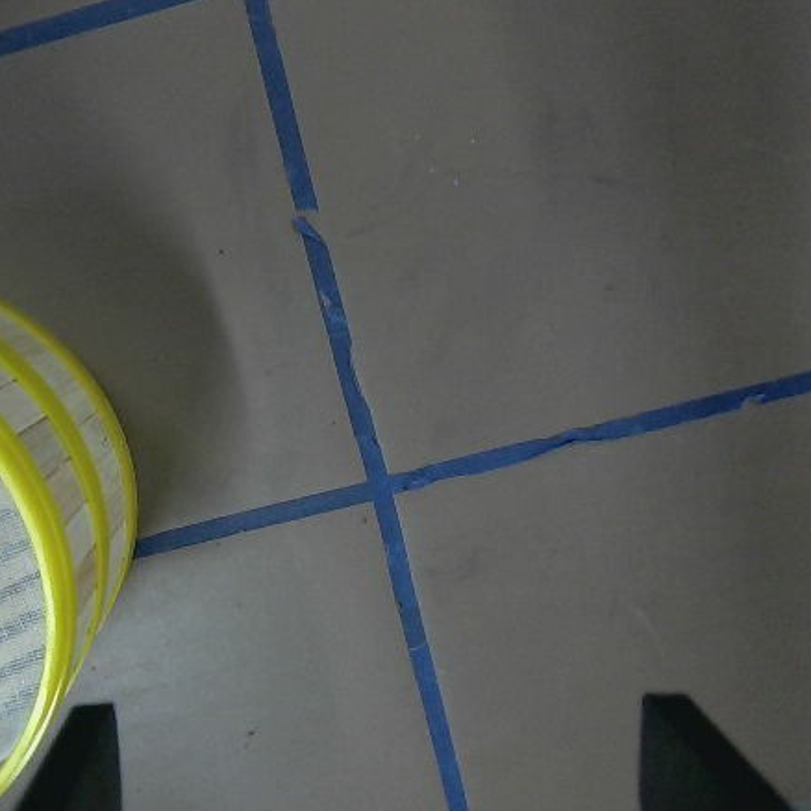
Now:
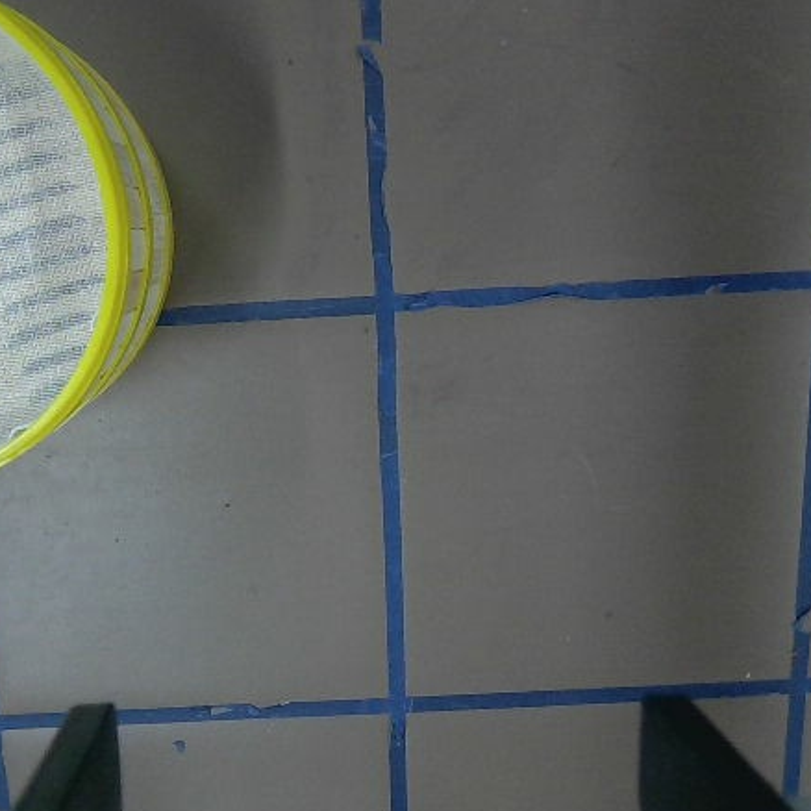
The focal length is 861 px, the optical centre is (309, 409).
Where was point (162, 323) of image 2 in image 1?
[138, 556]
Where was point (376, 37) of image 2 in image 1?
[312, 206]
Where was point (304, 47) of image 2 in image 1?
[233, 232]
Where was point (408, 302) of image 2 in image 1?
[406, 482]
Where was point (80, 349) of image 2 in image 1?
[41, 652]
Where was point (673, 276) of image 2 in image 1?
[700, 398]
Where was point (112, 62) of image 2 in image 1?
[25, 290]
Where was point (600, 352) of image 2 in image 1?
[634, 495]
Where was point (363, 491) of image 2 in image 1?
[398, 691]
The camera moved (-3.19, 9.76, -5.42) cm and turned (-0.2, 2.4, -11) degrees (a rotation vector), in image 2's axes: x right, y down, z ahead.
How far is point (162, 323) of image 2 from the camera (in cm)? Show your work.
Match in image 1: (138, 556)
Lens distortion: small
Without the rotation = (138, 556) rotated by (0.2, -2.4, 11) degrees = (76, 515)
Parallax in y = 515 - 323 = 192 px
Pixels from centre = 515 - 409 = 106 px
Depth = (focal length · move down - pixels from centre · move ahead) / parallax = (861 · 9.76 - 106 · (-5.42)) / 192 = (8403.36 - (-574.52)) / 192 = 8977.88 / 192 = 46.8 cm
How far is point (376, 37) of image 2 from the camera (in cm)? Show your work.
Match in image 1: (312, 206)
Lens distortion: small
Without the rotation = (312, 206) rotated by (0.2, -2.4, 11) degrees = (315, 204)
Parallax in y = 204 - 37 = 167 px
Pixels from centre = 204 - 409 = -205 px
Depth = (focal length · move down - pixels from centre · move ahead) / parallax = (861 · 9.76 - (-205) · (-5.42)) / 167 = (8403.36 - 1111.1) / 167 = 7292.26 / 167 = 43.7 cm
